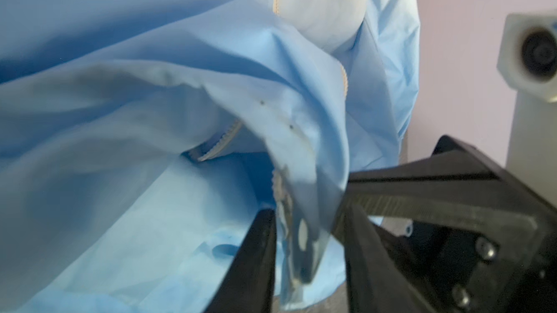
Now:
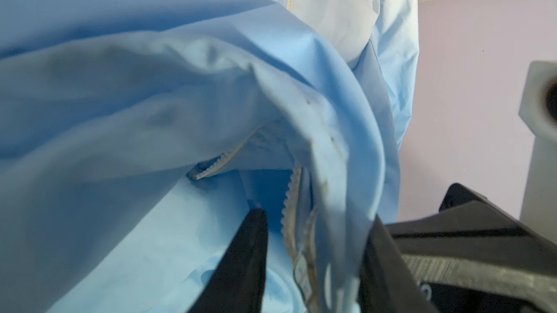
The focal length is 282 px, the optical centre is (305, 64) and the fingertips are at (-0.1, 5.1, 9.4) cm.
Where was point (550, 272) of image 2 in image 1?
[503, 209]
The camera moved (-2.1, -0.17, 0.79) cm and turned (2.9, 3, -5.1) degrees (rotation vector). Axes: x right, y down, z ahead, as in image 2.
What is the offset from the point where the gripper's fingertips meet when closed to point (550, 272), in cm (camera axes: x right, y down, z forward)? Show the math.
Same point in image 1: (503, 209)
Lens distortion: small
With the camera's turn undone = (503, 209) rotated by (-2.9, -3, 5.1) degrees = (473, 239)
Shift in x = 473 - 550 = -77 px
Pixels from centre = 473 - 305 = 168 px
Depth = (focal length * move right - pixels from centre * move ahead) / shift = (282 * (-2.1) - 168 * 0.79) / (-77) = (-592.2 - 132.72) / (-77) = -724.92 / (-77) = 9.4 cm
Right of the camera ~ 8.2 cm
Down from the camera ~ 6.5 cm
Offset = (right, down, depth) - fingertips = (8.2, 6.5, 9.4) - (-0.1, 5.1, 9.4) = (8.3, 1.4, 0.0) cm
Between the fingers? no
